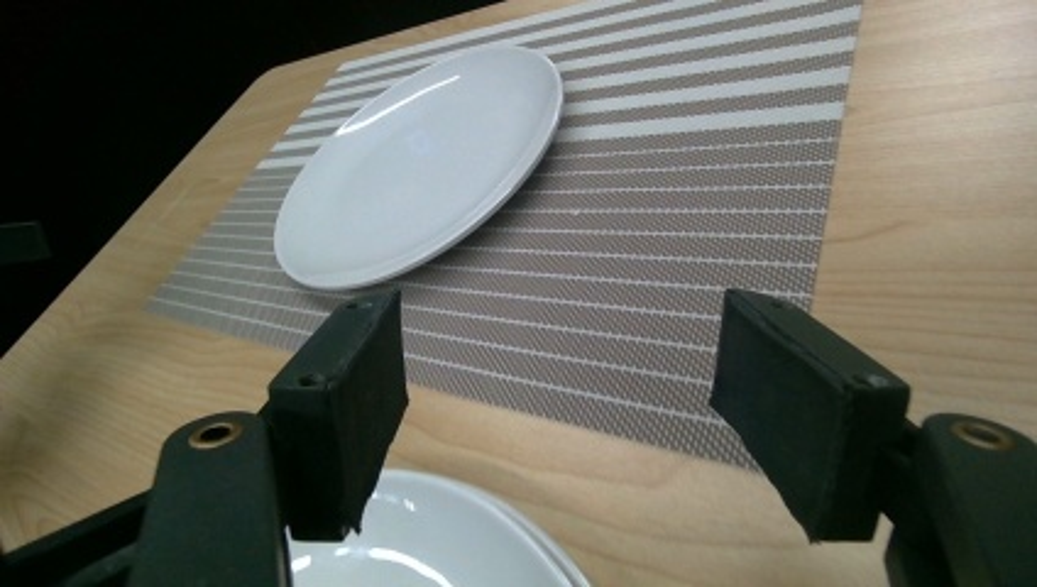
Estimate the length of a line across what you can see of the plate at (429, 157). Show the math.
Actual size ≈ 19.5 cm
Opposite edges: (281, 266), (556, 70)
Size in pixels = √((556 − 281)² + (266 − 70)²) = 338 px
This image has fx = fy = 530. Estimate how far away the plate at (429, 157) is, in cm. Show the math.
Distance from the camera = focal length × actual size / size in pixels = 530 × 19.5 / 338 = 30.6 cm
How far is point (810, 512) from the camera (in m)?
0.08
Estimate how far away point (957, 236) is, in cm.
17.0
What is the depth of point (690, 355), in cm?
18.7
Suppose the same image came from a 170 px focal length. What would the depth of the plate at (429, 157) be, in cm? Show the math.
Distance from the camera = focal length × actual size / size in pixels = 170 × 19.5 / 338 = 9.8 cm
